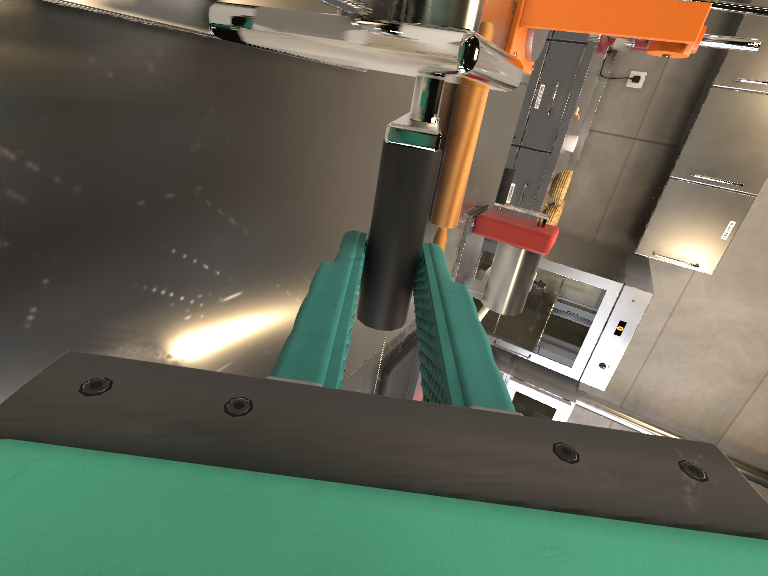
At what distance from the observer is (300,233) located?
43.5cm

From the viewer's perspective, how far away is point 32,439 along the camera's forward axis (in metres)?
0.060

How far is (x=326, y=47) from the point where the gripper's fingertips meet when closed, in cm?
12.0

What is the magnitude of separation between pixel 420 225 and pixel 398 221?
1.1cm

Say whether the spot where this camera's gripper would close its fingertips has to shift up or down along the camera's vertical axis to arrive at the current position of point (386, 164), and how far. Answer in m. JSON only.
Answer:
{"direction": "up", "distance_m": 0.036}

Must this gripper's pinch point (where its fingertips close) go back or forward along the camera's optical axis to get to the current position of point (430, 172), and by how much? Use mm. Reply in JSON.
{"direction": "back", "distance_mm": 39}

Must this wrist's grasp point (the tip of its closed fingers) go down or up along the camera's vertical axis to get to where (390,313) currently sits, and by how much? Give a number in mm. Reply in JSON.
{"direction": "down", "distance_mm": 27}

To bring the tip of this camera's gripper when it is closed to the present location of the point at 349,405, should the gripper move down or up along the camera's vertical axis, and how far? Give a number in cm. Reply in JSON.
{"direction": "down", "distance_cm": 3.6}

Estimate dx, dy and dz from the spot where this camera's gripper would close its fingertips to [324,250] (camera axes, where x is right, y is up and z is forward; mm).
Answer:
(-74, 30, 279)

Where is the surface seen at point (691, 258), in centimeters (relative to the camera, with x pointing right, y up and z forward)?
(172.1, 16.5, 228.9)

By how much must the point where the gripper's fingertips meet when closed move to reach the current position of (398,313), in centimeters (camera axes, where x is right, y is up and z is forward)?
(0.4, -2.7, -1.1)

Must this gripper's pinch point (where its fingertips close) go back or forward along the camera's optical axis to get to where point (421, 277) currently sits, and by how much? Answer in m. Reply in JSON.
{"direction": "back", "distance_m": 0.029}

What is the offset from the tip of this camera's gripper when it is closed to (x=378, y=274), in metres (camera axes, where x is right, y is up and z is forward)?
(-0.006, -0.008, -0.021)

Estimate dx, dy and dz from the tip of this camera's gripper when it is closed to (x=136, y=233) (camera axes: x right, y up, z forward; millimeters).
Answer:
(-170, 22, 69)

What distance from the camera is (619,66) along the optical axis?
241.3 cm

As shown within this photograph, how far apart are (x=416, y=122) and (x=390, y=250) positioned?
2.35 inches

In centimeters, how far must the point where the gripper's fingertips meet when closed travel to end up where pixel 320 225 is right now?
27.1

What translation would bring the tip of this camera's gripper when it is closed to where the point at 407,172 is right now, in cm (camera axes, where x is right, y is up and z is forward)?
(0.6, 3.2, -4.2)

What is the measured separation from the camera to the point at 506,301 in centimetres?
103.4
